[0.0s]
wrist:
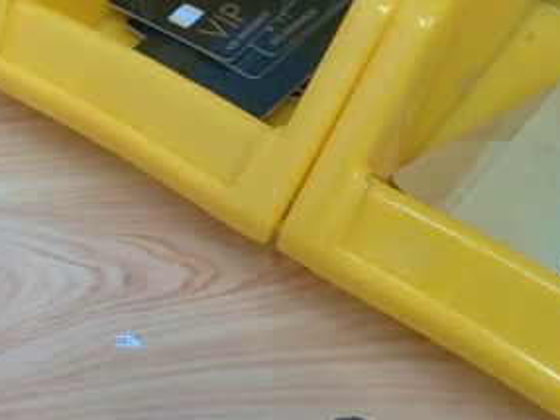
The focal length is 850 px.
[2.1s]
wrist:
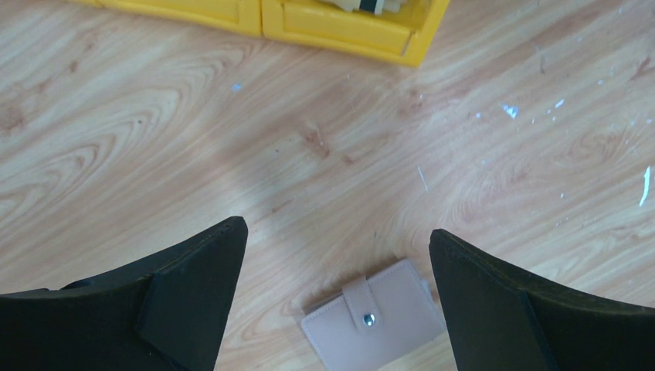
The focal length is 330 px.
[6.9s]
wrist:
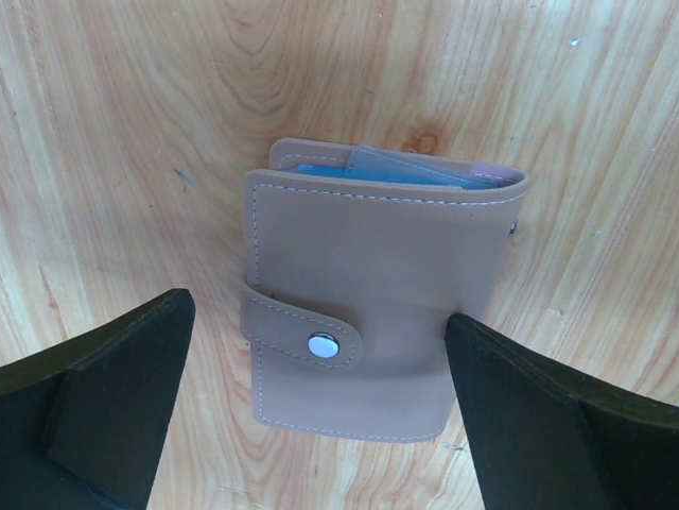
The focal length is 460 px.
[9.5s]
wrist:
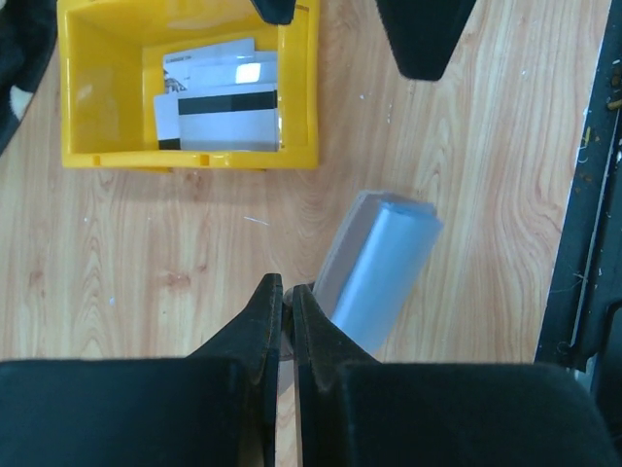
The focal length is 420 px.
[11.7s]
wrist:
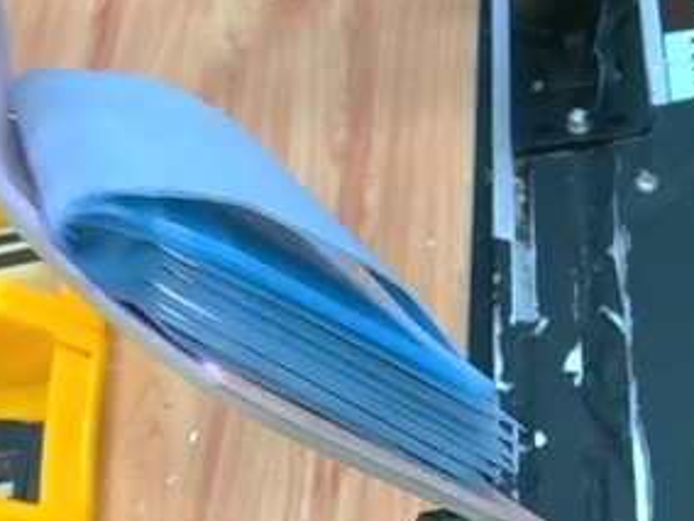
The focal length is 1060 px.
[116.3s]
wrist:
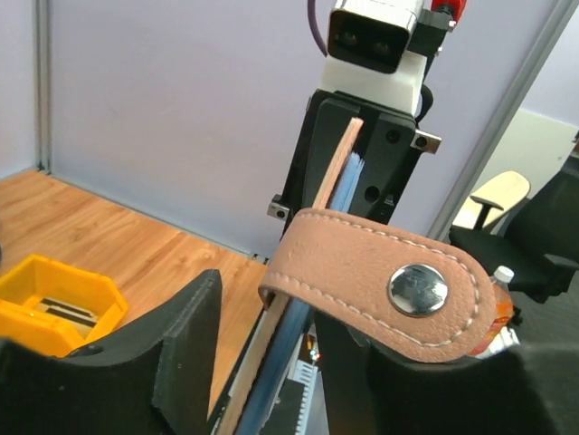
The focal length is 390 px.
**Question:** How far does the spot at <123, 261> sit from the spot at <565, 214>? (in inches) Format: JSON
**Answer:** {"result_in": 94.2}

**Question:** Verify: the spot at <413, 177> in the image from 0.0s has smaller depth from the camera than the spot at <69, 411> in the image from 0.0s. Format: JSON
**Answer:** {"result": false}

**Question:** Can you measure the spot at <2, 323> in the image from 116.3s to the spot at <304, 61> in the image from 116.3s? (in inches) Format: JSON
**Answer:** {"result_in": 27.7}

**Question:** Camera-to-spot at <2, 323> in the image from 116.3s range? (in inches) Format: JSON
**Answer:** {"result_in": 20.3}

